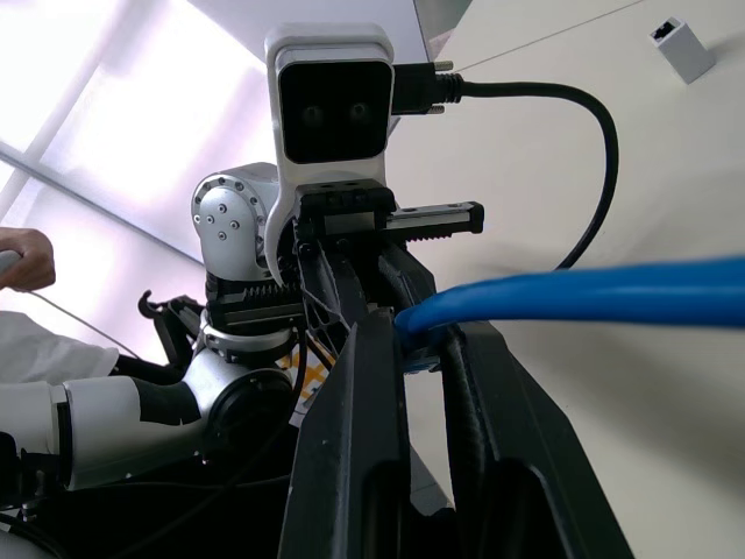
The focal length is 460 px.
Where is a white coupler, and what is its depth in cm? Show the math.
Position in the image: (681, 50)
Endpoints: (661, 23), (703, 73)
Span in the image = sqrt((703 - 661)^2 + (73 - 23)^2) = 65 px
Physical span: about 3.9 cm
Distance from the camera = focal length * physical span / span in the image = 460 * 3.9 / 65 = 27.6 cm
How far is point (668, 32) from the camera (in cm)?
26.9
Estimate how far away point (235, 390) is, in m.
0.301
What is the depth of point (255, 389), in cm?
30.5
